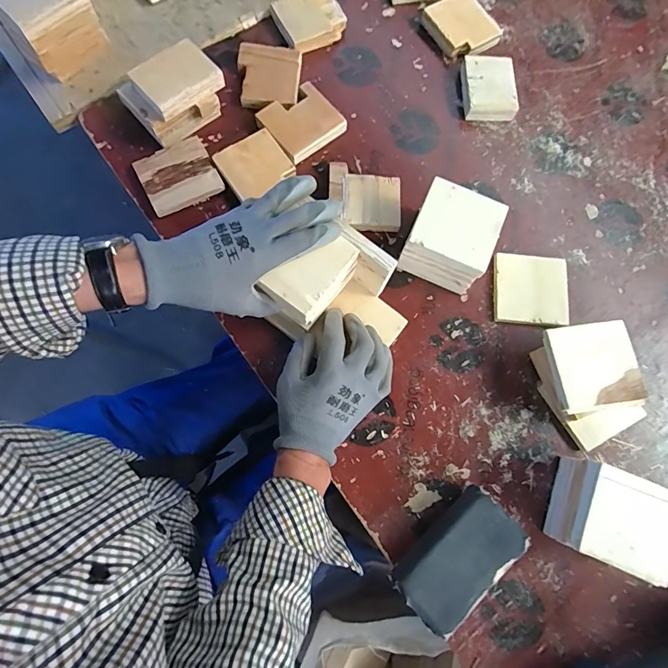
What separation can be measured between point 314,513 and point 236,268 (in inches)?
9.50

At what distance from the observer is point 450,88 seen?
1.979 ft

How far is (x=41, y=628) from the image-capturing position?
21.0 cm

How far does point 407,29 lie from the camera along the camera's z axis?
0.619 meters

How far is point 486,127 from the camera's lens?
1.916ft

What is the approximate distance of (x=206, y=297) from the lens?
1.278ft

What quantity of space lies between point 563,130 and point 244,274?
0.507 metres

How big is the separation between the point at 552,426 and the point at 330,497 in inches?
25.03

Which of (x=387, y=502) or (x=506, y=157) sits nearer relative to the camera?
(x=387, y=502)

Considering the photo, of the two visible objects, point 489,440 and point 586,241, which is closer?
point 489,440

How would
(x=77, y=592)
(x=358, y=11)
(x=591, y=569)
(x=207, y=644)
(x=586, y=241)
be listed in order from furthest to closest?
(x=358, y=11), (x=586, y=241), (x=591, y=569), (x=207, y=644), (x=77, y=592)

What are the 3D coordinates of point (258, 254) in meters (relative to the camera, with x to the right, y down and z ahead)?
(-0.071, -0.074, 0.388)

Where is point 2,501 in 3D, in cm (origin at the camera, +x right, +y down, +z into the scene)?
(-20.5, 10.4, 25.0)

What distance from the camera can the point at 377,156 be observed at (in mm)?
566

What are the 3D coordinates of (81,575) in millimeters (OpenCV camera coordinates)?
(-156, 149, 248)

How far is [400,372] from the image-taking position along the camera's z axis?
49.5 centimetres

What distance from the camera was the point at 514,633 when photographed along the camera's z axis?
43.4cm

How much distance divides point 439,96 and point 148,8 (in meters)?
0.426

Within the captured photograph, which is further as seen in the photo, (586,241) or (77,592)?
(586,241)

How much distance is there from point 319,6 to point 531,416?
0.629 metres

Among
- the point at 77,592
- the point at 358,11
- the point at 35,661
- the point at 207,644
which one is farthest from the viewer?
the point at 358,11

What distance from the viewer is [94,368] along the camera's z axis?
101.7cm

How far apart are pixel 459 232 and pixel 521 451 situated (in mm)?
264
